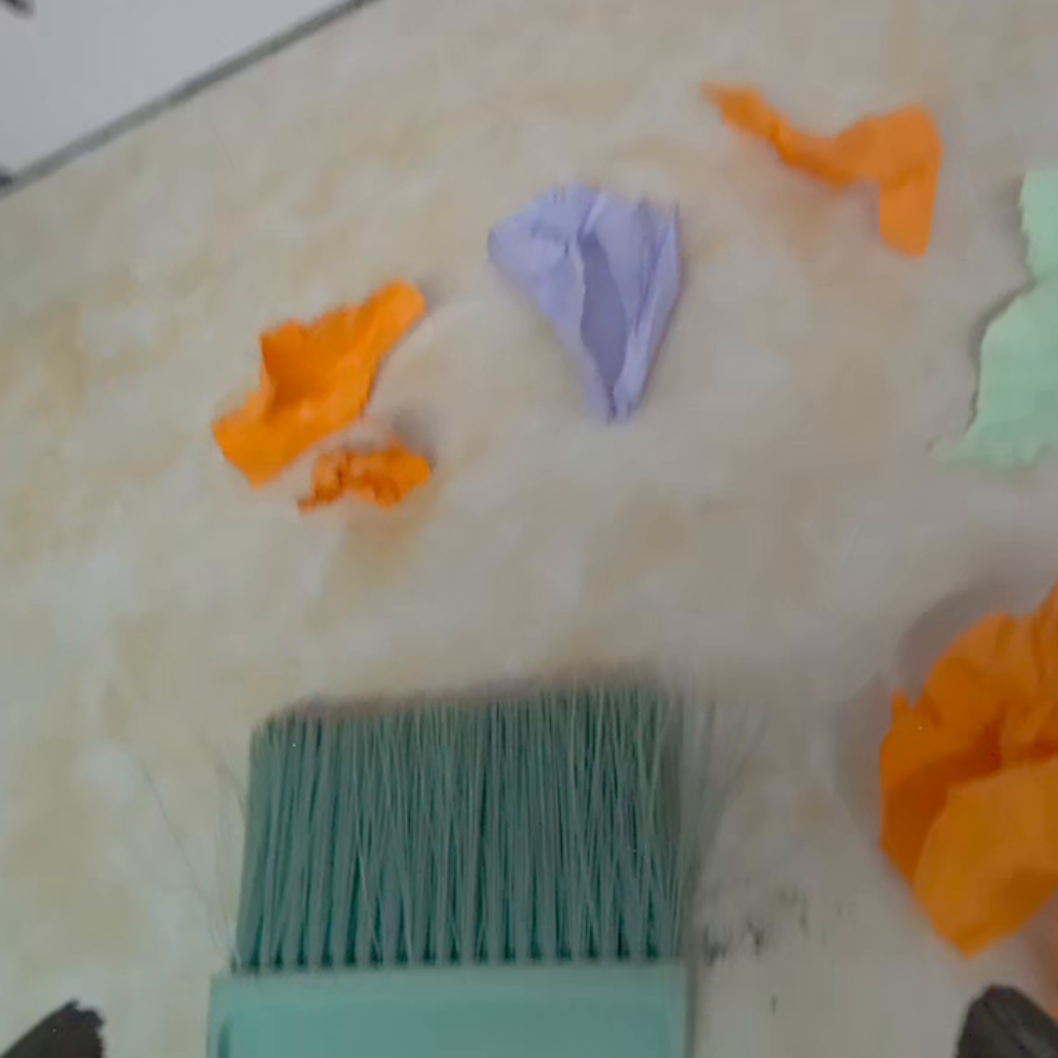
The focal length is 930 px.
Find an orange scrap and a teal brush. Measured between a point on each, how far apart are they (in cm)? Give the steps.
Orange scrap: at (324, 357), depth ≈ 31.5 cm
Teal brush: at (453, 997), depth ≈ 22.1 cm
Difference in the image plane ≈ 16.5 cm
Depth difference = 31.5 − 22.1 = 9.4 cm
Distance = √(difference in the image plane² + depth difference²) = √(16.5² + 9.4²) = 19.0 cm
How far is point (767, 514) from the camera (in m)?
0.258
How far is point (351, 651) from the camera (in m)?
0.279
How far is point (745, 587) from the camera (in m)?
0.250
